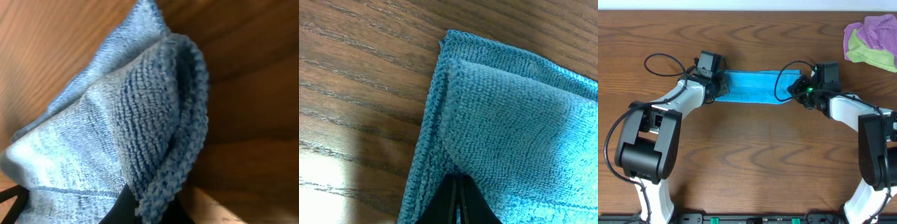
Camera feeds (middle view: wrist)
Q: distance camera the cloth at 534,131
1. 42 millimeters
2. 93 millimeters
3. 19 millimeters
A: 2
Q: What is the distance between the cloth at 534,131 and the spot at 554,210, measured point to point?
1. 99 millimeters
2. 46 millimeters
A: 2
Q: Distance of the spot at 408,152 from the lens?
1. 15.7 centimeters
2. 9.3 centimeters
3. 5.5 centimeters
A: 2
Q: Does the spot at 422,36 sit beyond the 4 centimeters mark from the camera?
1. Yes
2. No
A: 1
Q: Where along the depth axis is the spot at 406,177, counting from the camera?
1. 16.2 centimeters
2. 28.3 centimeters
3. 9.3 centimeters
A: 3
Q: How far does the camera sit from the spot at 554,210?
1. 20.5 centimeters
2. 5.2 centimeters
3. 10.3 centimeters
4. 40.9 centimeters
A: 3
